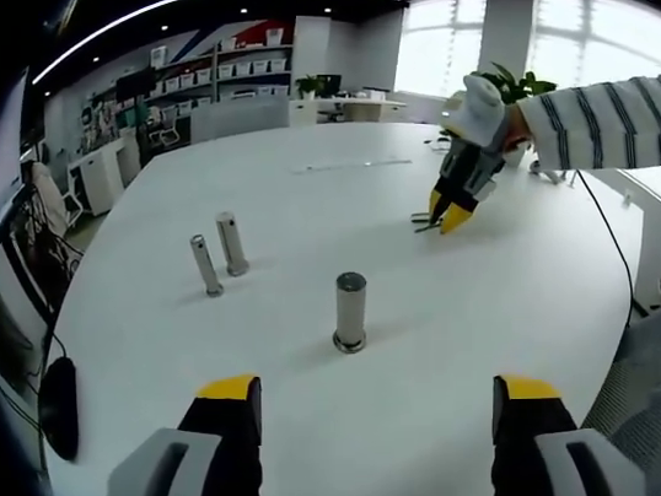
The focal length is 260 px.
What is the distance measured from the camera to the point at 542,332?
18.4cm

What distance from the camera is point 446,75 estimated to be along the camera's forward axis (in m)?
2.64

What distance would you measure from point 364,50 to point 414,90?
1.73 meters

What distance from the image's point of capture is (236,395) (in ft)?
0.27

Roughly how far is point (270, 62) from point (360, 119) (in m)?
2.46

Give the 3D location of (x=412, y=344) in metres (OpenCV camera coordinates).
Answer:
(0.065, 0.078, 0.193)

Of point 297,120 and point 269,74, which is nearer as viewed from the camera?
point 297,120

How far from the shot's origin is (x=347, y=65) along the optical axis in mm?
4387

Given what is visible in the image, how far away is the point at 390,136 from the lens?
2.767 feet

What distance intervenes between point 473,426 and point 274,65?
5493mm

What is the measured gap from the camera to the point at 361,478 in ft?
0.36

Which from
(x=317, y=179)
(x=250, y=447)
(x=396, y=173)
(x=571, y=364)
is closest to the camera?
(x=250, y=447)

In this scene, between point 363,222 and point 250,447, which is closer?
point 250,447

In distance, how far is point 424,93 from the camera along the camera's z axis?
122.45 inches

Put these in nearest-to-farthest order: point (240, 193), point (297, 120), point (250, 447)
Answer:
point (250, 447) → point (240, 193) → point (297, 120)

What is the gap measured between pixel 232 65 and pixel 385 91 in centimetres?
293.2

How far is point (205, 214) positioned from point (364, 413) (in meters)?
0.36

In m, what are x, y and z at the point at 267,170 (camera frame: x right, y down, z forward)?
(-0.140, -0.169, 0.536)

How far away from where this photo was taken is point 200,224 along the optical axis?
35.7cm

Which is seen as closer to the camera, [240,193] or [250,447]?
[250,447]

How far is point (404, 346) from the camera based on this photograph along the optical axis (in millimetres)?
191

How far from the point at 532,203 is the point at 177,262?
67.5 centimetres

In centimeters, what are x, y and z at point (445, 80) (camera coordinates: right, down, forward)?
(140.9, -228.9, 268.7)
